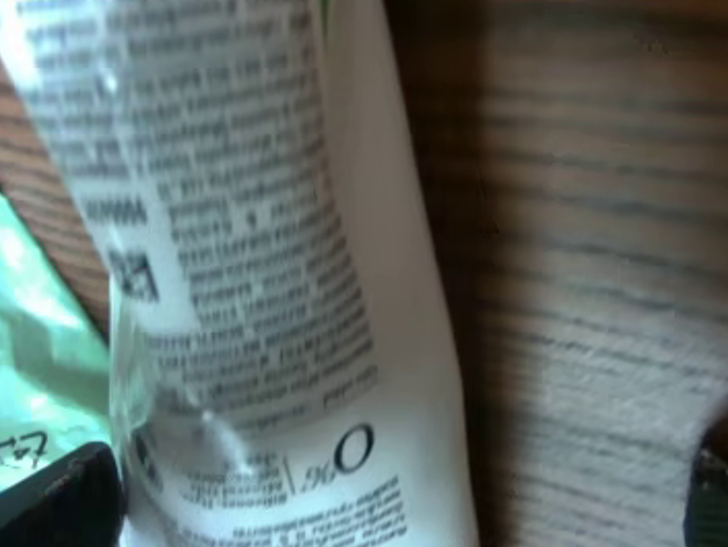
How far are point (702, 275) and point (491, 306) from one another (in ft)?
0.097

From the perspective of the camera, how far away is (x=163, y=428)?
8.0 cm

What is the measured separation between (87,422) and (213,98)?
9.7 cm

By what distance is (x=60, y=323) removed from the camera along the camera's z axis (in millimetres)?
143

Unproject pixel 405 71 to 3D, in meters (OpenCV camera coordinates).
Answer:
(0.006, -0.027, 0.089)

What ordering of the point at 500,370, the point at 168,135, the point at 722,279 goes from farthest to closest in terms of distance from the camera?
the point at 500,370 → the point at 722,279 → the point at 168,135

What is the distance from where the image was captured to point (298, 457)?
0.266ft

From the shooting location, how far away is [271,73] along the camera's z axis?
0.201 ft

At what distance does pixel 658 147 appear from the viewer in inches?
3.10

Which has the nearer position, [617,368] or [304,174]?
[304,174]

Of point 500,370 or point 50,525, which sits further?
point 500,370

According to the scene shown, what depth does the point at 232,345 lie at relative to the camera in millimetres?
73

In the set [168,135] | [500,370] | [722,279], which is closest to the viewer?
[168,135]

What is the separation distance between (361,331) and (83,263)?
8.5 cm

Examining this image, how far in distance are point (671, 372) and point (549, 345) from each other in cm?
1.7

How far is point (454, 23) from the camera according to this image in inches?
3.28

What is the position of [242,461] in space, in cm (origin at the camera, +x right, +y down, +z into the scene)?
(-1.4, 2.2, 8.0)

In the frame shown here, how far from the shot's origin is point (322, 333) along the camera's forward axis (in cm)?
7.5

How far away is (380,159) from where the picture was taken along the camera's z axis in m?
0.077

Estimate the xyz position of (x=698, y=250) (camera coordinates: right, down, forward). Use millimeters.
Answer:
(42, -3, 82)

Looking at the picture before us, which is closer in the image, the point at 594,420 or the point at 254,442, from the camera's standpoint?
the point at 254,442

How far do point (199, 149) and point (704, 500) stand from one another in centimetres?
8.1
